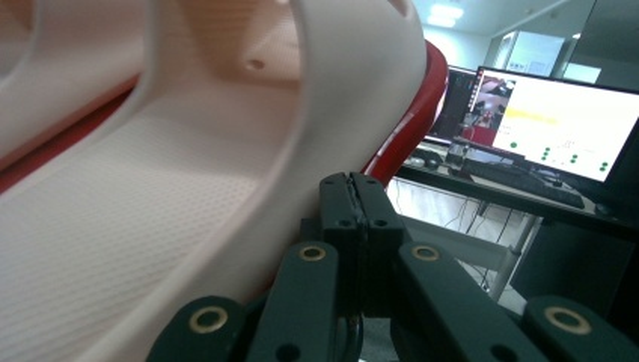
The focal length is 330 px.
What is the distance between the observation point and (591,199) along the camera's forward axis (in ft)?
4.332

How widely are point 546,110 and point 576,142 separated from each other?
17.2 cm

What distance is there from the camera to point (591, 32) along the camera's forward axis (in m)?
3.427

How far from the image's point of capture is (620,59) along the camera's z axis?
11.118ft

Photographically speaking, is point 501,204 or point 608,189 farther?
point 608,189

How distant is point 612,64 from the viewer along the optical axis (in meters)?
3.416

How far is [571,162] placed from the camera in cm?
133.8

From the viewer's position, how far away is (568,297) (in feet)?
4.552

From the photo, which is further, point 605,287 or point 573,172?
point 573,172

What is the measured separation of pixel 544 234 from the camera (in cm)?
158.6

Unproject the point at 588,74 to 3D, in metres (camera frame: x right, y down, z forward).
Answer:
(2.922, -1.159, 3.506)

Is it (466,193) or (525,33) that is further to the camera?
(525,33)

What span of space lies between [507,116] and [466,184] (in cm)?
71.2

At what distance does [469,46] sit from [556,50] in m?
0.900

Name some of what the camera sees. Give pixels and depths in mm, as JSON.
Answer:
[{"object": "lit monitor", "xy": [556, 128], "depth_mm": 1346}]

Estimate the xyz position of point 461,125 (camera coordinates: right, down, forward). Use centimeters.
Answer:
(67.1, -26.1, 152.2)

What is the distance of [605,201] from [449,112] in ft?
2.300

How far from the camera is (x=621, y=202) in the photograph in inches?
49.87
